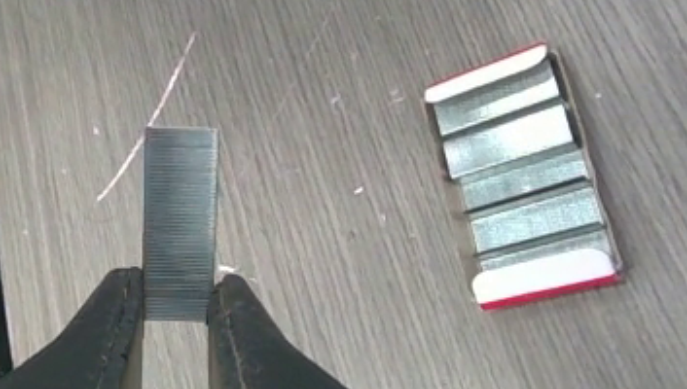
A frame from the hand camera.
Looking through the camera, point (24, 22) is about 15.2 inches away.
Looking through the camera, point (160, 222) is about 5.4 inches away.
Looking through the camera, point (158, 374) is about 12.1 inches away.
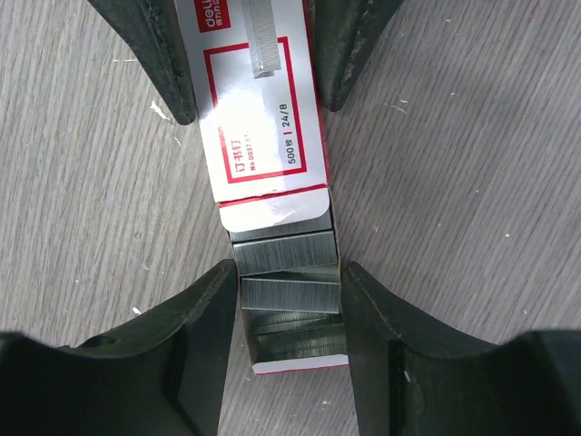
Looking through the camera, point (565, 135) is about 5.3 inches away.
Looking through the camera, point (197, 226) is about 5.8 inches away.
Looking through the camera, point (153, 269) is about 6.0 inches away.
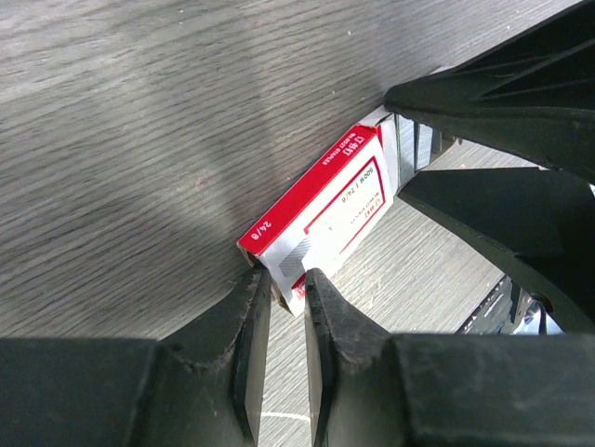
Looking through the camera, point (576, 265) is about 5.4 inches away.
Looking through the camera, point (548, 281) is about 5.4 inches away.
Looking through the camera, point (253, 393) is about 3.7 inches away.
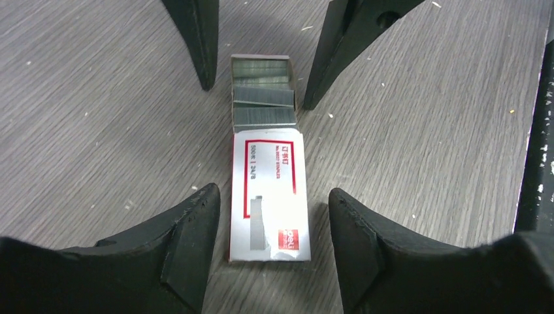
Looking through the camera, point (211, 132) is about 6.6 inches away.
Looking through the camera, point (36, 174) is about 5.7 inches away.
Looking through the camera, point (93, 53) is about 7.0 inches away.
